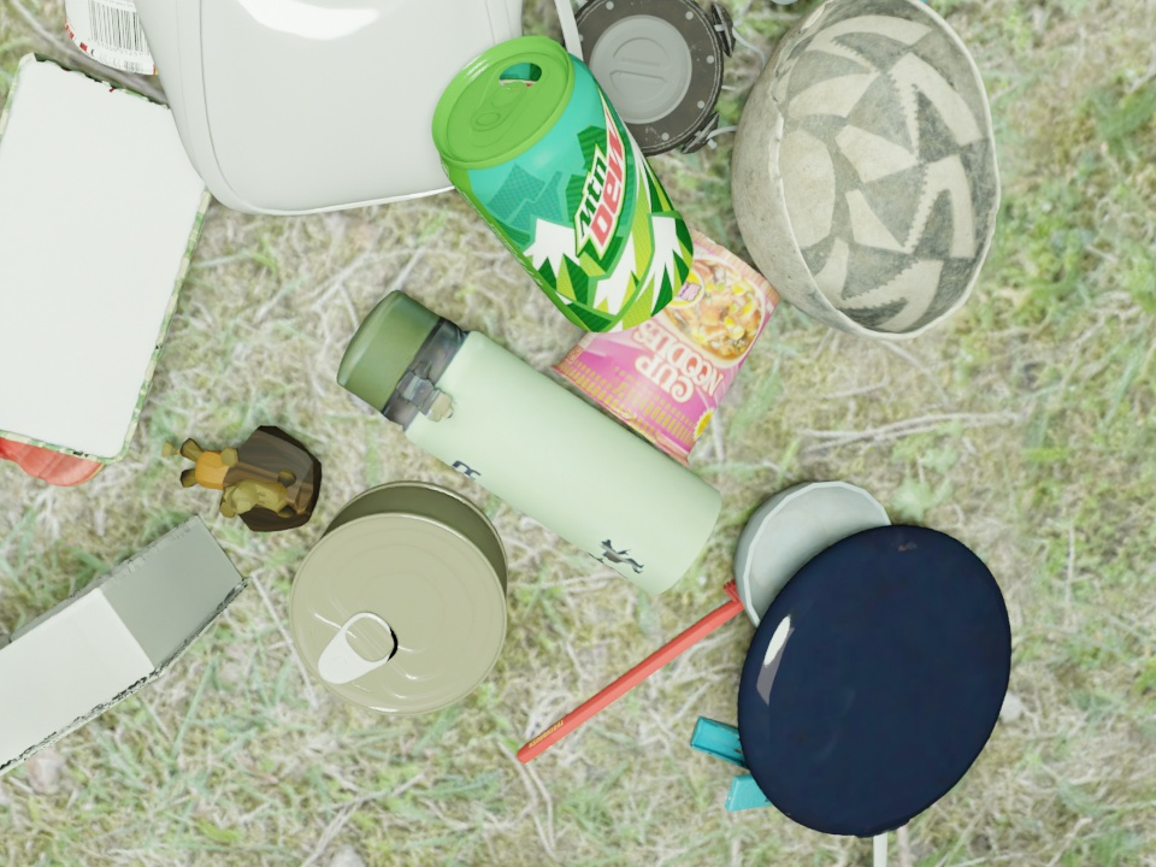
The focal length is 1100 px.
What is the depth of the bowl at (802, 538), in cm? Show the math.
Edges: (737, 596), (870, 494)
Real span across the view: about 10.2 cm
Span in the image = sqrt((870 - 737)^2 + (596 - 494)^2) = 168 px
Distance = focal length * real span / span in the image = 1100 * 10.2 / 168 = 66.8 cm
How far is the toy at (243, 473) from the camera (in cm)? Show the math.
Edges: (180, 478), (322, 478)
Real span across the view: about 8.6 cm
Span in the image = 322 - 180 = 142 px
Distance = focal length * real span / span in the image = 1100 * 8.6 / 142 = 66.6 cm
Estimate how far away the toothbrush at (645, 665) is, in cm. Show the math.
Edges: (523, 763), (738, 592)
Real span across the view: about 17.9 cm
Span in the image = sqrt((738 - 523)^2 + (763 - 592)^2) = 275 px
Distance = focal length * real span / span in the image = 1100 * 17.9 / 275 = 71.6 cm
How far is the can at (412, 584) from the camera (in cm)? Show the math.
Edges: (398, 481), (398, 714)
Real span across the view: about 14.3 cm
Span in the image = 714 - 481 = 233 px
Distance = focal length * real span / span in the image = 1100 * 14.3 / 233 = 67.5 cm
